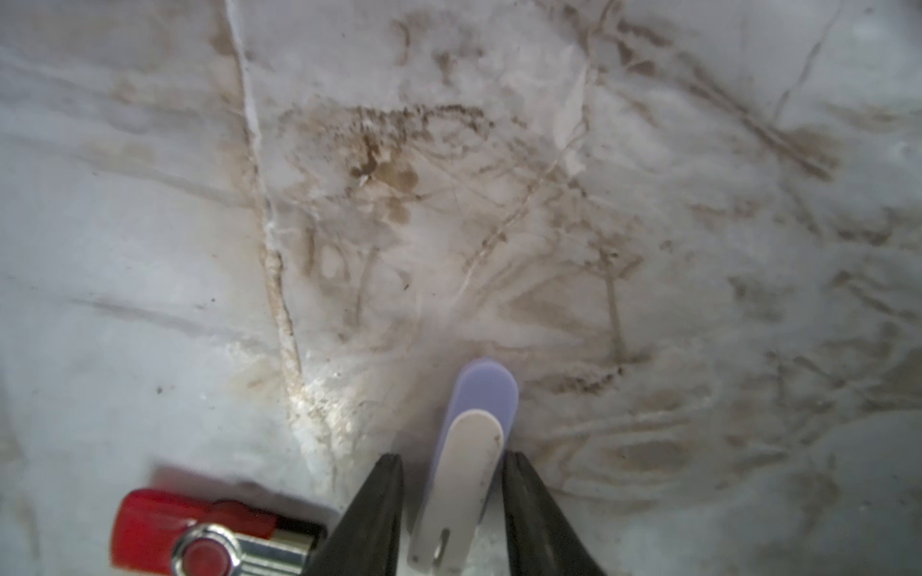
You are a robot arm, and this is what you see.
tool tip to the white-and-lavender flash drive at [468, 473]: 0.4 in.
